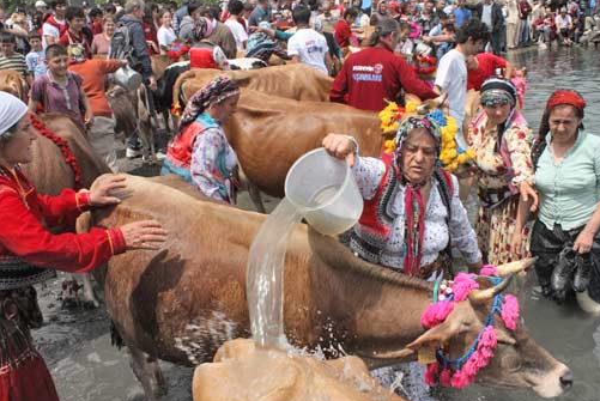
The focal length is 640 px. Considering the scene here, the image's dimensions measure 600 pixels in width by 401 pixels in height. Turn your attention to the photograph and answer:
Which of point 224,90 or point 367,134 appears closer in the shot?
point 224,90

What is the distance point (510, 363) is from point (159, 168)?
775 cm

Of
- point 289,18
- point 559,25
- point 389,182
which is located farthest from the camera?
point 559,25

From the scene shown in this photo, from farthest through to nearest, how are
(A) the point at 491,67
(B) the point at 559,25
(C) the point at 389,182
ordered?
(B) the point at 559,25, (A) the point at 491,67, (C) the point at 389,182

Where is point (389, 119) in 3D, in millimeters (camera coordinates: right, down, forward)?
(589, -533, 4223)

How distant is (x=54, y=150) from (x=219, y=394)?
4.21 m

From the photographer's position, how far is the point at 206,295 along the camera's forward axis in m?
3.54

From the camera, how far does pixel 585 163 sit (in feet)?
15.5

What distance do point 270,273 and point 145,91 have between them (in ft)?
25.9

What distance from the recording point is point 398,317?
326cm

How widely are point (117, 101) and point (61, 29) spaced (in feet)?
9.74

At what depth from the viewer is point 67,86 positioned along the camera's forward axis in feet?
23.8

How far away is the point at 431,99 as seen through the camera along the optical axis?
6.78m

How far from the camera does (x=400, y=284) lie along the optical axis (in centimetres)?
334

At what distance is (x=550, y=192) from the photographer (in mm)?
4942

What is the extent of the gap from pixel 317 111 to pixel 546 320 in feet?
9.93

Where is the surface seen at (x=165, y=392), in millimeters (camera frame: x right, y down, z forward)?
(-985, 1408, 4713)

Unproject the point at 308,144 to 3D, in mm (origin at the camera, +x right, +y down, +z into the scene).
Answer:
(87, -581, 6663)

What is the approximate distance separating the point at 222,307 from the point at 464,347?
130 centimetres

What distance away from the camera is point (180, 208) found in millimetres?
3704

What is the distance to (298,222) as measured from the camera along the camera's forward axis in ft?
10.8

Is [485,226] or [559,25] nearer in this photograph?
[485,226]

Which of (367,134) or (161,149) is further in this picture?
(161,149)
